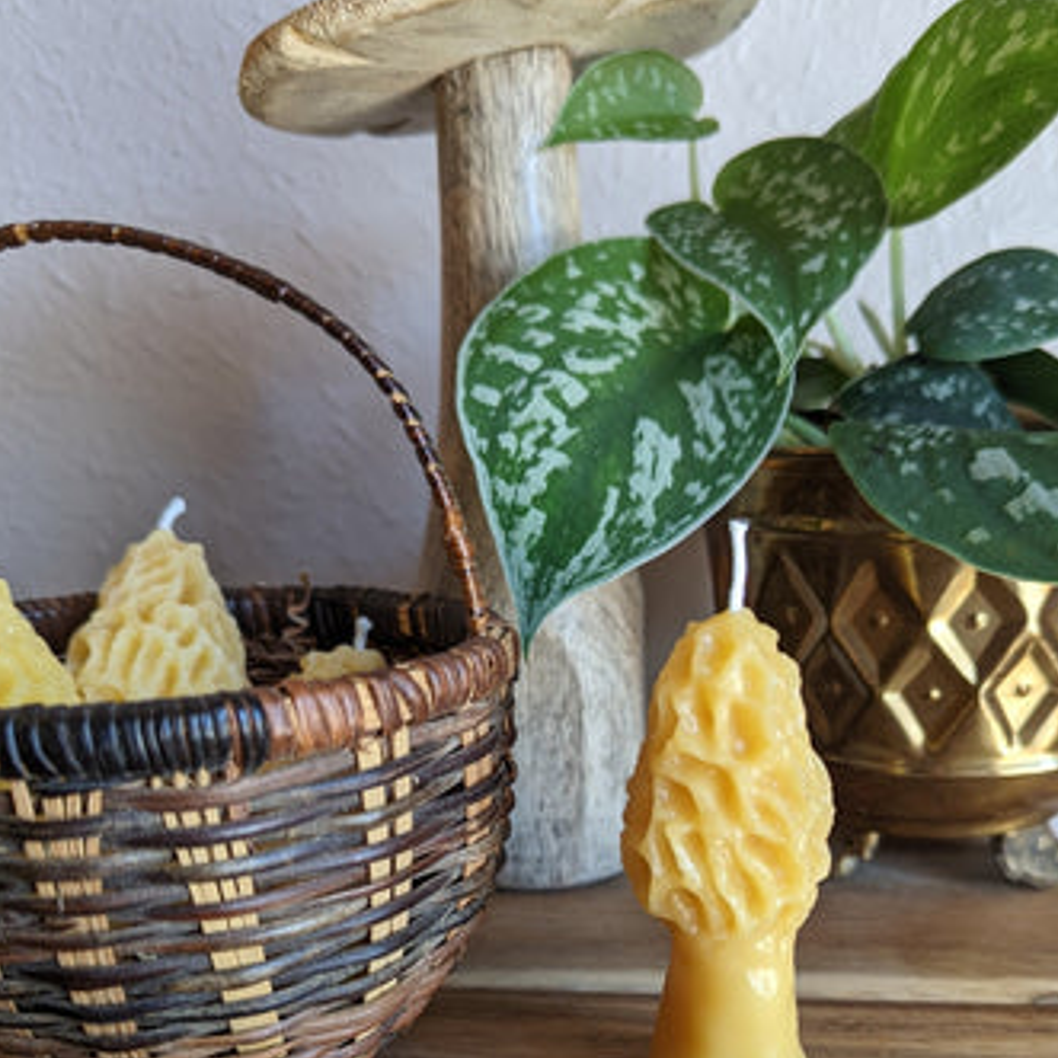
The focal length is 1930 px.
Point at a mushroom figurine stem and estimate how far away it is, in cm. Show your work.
Position in the image: (586, 628)
Endpoints: (484, 59), (580, 883)
Apparent span = √((580 − 484)² + (883 − 59)²) = 830 px
Actual span ≈ 19.5 cm
Depth = focal length × actual span / apparent span = 1930 × 19.5 / 830 = 45.3 cm
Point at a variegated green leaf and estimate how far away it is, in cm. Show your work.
Position in the image: (608, 413)
Endpoints: (519, 621), (679, 266)
Apparent span = √((679 − 519)² + (621 − 266)²) = 389 px
Actual span ≈ 7.5 cm
Depth = focal length × actual span / apparent span = 1930 × 7.5 / 389 = 37.2 cm
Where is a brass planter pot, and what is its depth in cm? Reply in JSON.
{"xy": [947, 660], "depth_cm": 43.4}
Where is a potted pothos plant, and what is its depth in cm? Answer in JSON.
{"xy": [784, 356], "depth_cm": 36.8}
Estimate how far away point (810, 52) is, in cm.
50.2
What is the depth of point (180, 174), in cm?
52.7
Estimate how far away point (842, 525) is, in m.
0.431
